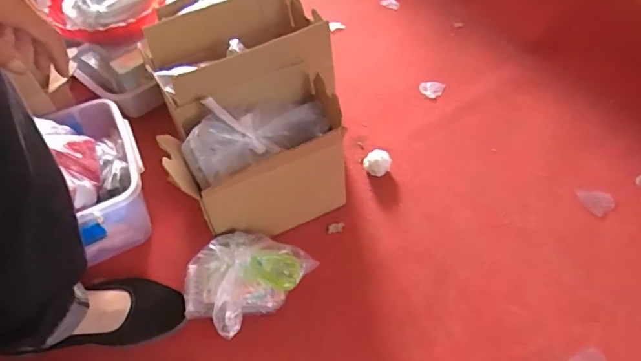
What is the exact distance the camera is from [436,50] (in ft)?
3.31

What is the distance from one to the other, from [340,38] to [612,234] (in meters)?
0.66

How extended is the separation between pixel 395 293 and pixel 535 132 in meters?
0.43

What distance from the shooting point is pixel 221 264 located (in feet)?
1.94

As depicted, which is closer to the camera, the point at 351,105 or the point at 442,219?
the point at 442,219

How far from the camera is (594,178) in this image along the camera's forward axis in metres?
0.76

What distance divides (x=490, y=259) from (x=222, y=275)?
359 mm

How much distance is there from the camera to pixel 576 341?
573 millimetres

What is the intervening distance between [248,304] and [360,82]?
50.7 cm

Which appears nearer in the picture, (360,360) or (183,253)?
(360,360)

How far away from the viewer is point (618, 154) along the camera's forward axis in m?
0.79

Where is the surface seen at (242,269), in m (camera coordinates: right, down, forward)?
(-0.095, 0.109, 0.583)

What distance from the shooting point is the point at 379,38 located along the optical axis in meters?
1.06

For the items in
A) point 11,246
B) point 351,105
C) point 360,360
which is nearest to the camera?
point 11,246

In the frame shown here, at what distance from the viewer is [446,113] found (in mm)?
876

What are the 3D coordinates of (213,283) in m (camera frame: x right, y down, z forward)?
(-0.131, 0.126, 0.585)

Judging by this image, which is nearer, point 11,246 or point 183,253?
point 11,246

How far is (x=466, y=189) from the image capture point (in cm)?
75.6

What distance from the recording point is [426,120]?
2.819 ft

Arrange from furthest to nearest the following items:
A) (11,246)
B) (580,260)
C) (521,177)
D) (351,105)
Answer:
(351,105), (521,177), (580,260), (11,246)

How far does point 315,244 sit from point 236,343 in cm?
16.7

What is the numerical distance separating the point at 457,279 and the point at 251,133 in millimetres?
329

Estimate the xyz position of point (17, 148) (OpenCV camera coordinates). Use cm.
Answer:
(-26.6, -2.8, 42.0)
